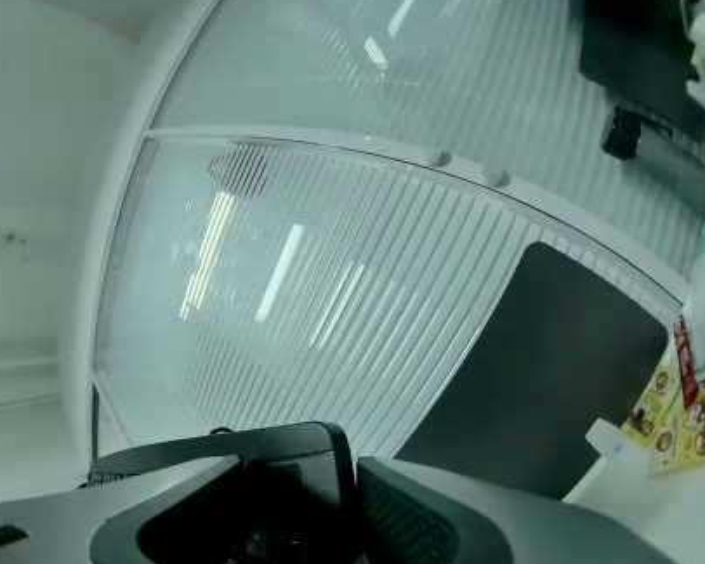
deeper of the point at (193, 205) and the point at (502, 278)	the point at (193, 205)
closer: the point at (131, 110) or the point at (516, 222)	the point at (516, 222)
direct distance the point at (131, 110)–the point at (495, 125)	1.722 m
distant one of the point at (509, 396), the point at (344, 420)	the point at (344, 420)
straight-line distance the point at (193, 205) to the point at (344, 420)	0.781 m
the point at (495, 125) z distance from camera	0.378 m
